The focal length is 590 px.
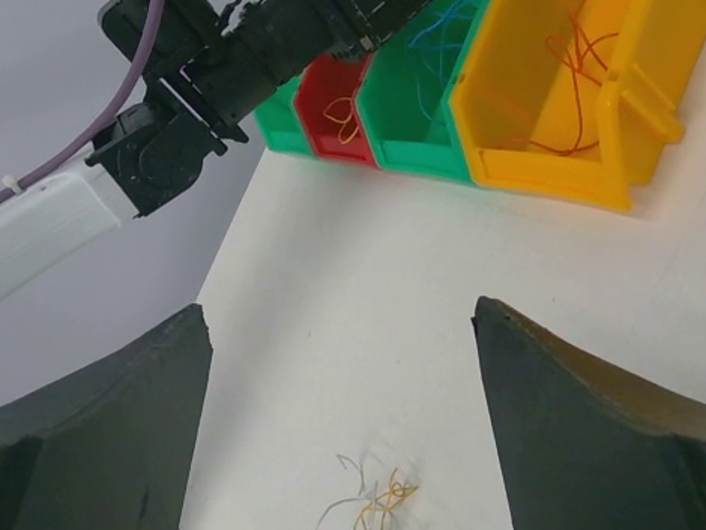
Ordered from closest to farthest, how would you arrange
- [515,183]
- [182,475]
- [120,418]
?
[120,418] → [182,475] → [515,183]

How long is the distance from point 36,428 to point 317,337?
1.622 feet

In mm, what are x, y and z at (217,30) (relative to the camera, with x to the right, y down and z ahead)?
(-91, -158, 387)

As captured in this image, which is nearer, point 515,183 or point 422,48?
point 515,183

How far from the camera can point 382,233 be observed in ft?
1.769

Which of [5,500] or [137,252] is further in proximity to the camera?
[137,252]

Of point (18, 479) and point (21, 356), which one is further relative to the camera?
point (21, 356)

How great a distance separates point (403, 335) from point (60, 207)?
270mm

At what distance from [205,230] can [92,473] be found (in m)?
0.809

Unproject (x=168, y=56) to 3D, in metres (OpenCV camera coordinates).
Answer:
(-0.121, -0.137, 0.378)

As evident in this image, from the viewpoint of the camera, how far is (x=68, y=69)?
70.7 centimetres

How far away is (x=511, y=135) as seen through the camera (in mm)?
412

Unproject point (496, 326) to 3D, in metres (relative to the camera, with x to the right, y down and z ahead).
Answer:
(0.032, 0.014, 0.132)

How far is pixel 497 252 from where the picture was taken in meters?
0.425

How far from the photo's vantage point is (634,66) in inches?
11.44

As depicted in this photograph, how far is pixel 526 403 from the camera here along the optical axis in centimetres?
11.1

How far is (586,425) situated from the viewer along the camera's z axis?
0.084m

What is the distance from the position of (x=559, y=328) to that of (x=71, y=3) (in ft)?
2.191

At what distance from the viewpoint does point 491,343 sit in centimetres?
13.7

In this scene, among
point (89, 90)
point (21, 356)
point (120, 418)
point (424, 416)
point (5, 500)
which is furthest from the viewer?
point (21, 356)

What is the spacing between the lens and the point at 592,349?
34.6 cm

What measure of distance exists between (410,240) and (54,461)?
0.445 meters

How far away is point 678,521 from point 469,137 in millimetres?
351
